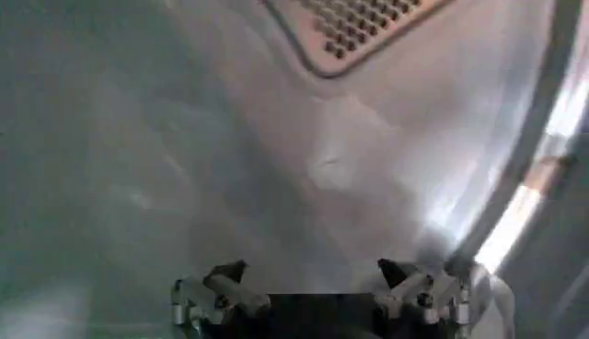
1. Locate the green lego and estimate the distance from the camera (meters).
no green lego in view
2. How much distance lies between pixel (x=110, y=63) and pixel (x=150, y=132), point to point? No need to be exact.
0.04 meters
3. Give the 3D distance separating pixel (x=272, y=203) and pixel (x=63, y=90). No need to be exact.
0.13 meters
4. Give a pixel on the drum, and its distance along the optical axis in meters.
(x=185, y=165), 0.19 meters
